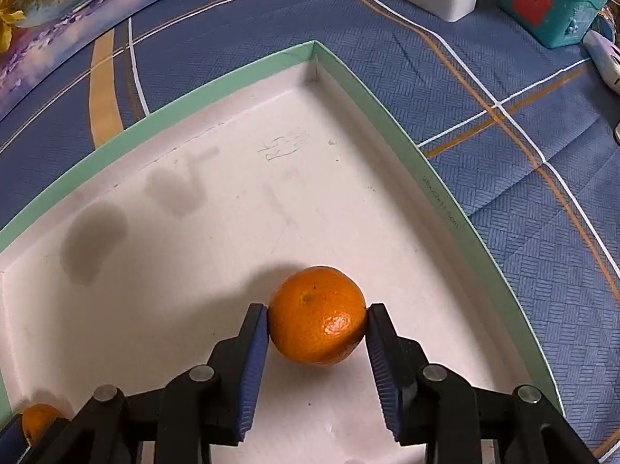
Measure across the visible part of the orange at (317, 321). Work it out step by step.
Actual size ≈ 3.7 cm
Opposite edges: (317, 266), (317, 365)
Size in pixels = 365 - 266 = 99 px
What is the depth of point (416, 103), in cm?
17.6
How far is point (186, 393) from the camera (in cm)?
6.6
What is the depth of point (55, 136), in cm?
19.6
